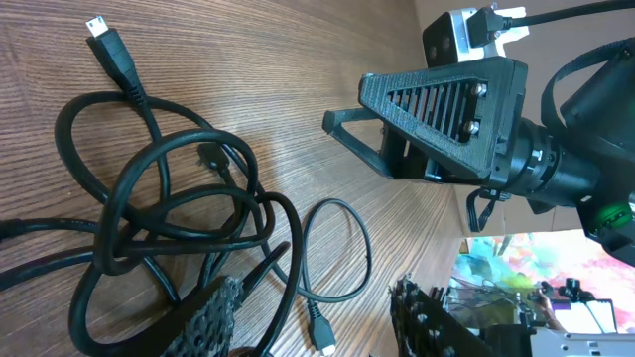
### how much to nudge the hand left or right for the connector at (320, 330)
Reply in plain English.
The left/right gap between the gripper fingers and the connector at (320, 330) measures 0.3 centimeters to the right.

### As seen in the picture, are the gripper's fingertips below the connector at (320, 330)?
No.

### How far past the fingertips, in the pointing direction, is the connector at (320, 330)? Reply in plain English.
The axial distance from the jaws to the connector at (320, 330) is 13.3 centimeters.

